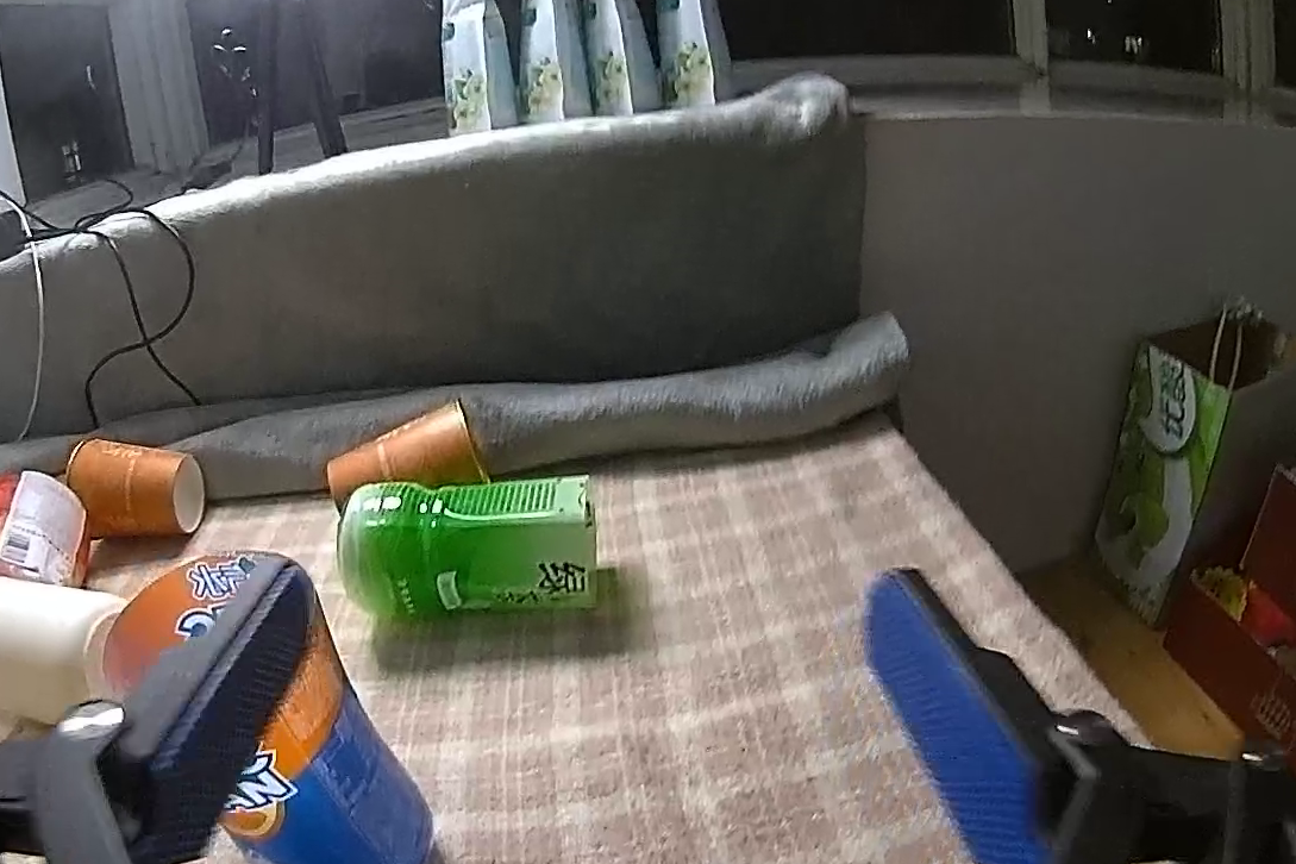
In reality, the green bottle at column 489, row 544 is 0.06 m wide.
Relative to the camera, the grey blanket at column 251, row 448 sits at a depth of 0.46 m.
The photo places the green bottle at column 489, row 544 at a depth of 0.32 m.
